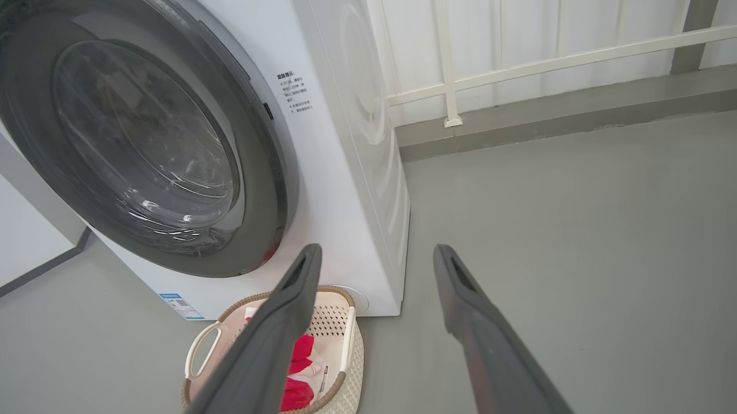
If I'm looking through this camera, how far away is the white railing at x=517, y=69?
Answer: 102.7 centimetres
Quick sanity check: the spot at pixel x=565, y=56 more than 50 centimetres out from the camera? (Y/N)
Answer: Y
I'm wondering how far the spot at pixel x=490, y=238 is from the white railing at x=517, y=69.
Answer: 73.2 centimetres
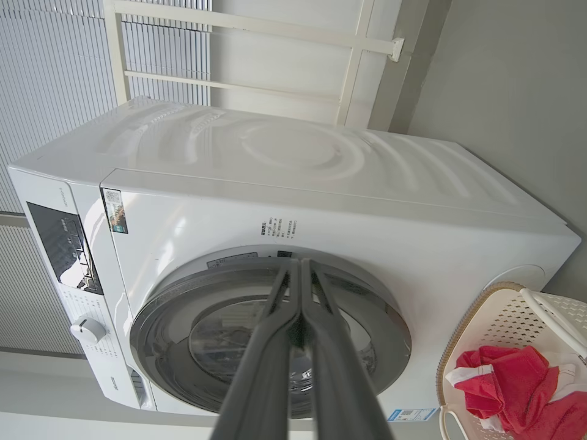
If I'm looking through this camera, how far away is the control panel at x=62, y=244?
Answer: 41.7 centimetres
Quick sanity check: the spot at pixel x=318, y=60 more than 200 centimetres out from the camera? (Y/N)
Answer: N
I'm wondering how far the spot at pixel x=124, y=196 is from the control panel at x=62, y=244.
Answer: 13.5 centimetres
